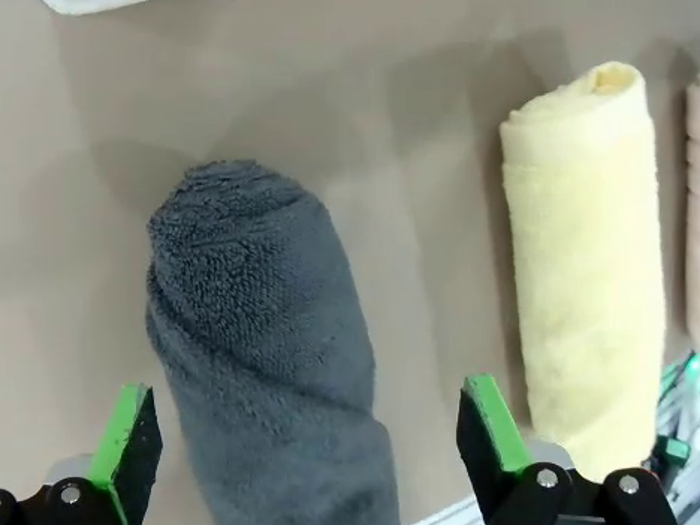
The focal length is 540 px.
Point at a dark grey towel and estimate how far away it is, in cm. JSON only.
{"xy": [256, 319], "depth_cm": 17.0}
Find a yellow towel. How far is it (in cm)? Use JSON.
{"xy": [578, 147], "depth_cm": 21.5}
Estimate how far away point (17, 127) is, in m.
0.198
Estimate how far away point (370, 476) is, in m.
0.195
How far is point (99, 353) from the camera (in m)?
0.225
